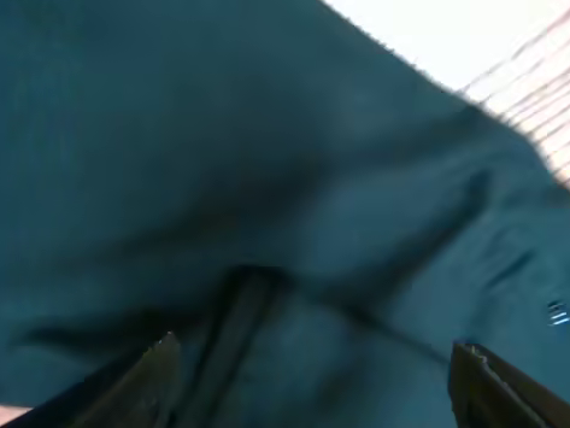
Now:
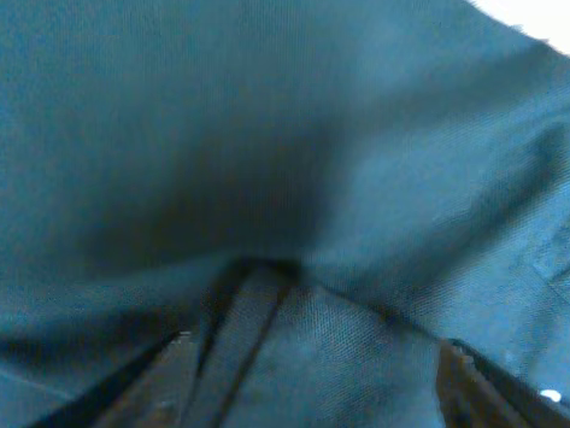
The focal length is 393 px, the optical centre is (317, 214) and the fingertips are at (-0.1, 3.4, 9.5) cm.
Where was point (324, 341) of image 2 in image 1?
[303, 334]
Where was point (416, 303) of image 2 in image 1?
[380, 305]
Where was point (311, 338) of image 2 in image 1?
[292, 331]
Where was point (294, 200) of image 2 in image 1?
[284, 221]
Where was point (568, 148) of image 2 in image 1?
[490, 188]
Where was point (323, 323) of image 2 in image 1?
[302, 320]
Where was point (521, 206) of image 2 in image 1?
[457, 230]
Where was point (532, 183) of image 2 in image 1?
[465, 213]
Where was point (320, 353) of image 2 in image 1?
[300, 344]
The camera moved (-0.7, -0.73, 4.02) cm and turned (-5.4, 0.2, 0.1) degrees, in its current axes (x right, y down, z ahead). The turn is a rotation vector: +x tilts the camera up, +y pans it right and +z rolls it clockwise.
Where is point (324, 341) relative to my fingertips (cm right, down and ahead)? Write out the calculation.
In image 1: (303, 334)
Lens distortion: small
Corrected for the turn = (303, 334) rotated by (5.4, -0.2, -0.1) degrees = (302, 295)
Shift in y = 295 − 341 = -46 px
Pixels from centre = 295 − 214 = 81 px
Depth = (focal length × move down − pixels from centre × move ahead) / shift = (393 × (-0.73) − 81 × 4.02) / (-46) = (-286.89 − 325.62) / (-46) = -612.51 / (-46) = 13.3 cm
Right of the camera = (x − centre x) × depth / focal length = (324 − 317) × 13.3 / 393 = 0.2 cm
Down from the camera = (y − centre y) × depth / focal length = (341 − 214) × 13.3 / 393 = 4.3 cm
From the fingertips = (right, down, depth) − fingertips = (0.2, 4.3, 13.3) − (-0.1, 3.4, 9.5) = (0.3, 0.9, 3.8) cm
Is that point where the fingertips would close? no
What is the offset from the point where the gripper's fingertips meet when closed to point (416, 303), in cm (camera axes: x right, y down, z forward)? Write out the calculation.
In image 1: (380, 305)
Lens distortion: small
Corrected for the turn = (380, 305) rotated by (5.4, -0.2, -0.1) degrees = (378, 267)
Shift in x = 378 − 416 = -38 px
Pixels from centre = 378 − 317 = 61 px
Depth = (focal length × move right − pixels from centre × move ahead) / shift = (393 × (-0.7) − 61 × 4.02) / (-38) = (-275.1 − 245.22) / (-38) = -520.32 / (-38) = 13.7 cm
Right of the camera = (x − centre x) × depth / focal length = (416 − 317) × 13.7 / 393 = 3.5 cm
Down from the camera = (y − centre y) × depth / focal length = (303 − 214) × 13.7 / 393 = 3.1 cm
From the fingertips = (right, down, depth) − fingertips = (3.5, 3.1, 13.7) − (-0.1, 3.4, 9.5) = (3.6, -0.3, 4.2) cm
Is that point where the fingertips would close? no
